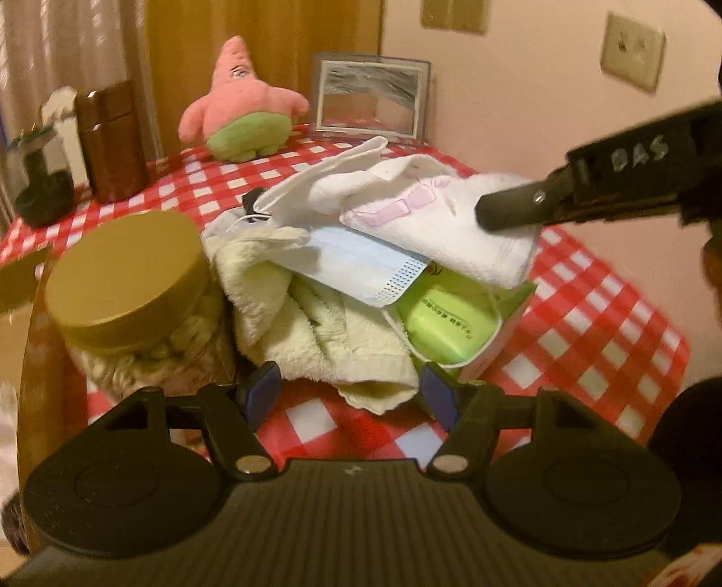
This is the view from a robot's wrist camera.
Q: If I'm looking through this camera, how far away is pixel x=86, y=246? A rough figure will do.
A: 0.15 m
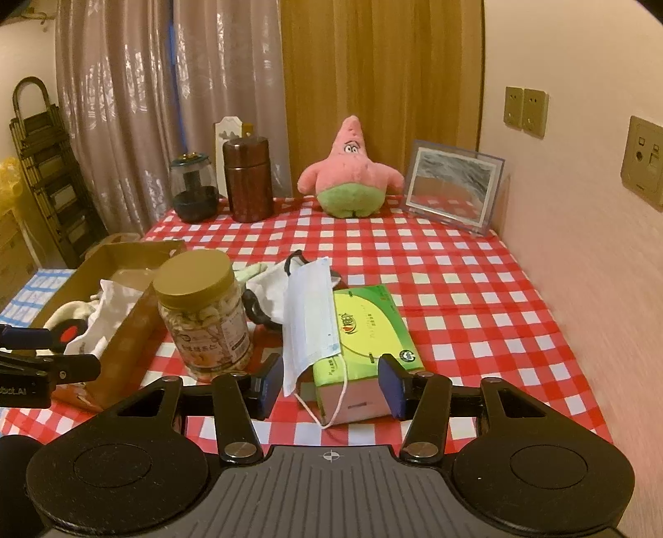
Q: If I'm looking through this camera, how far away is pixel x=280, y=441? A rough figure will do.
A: 0.29 m
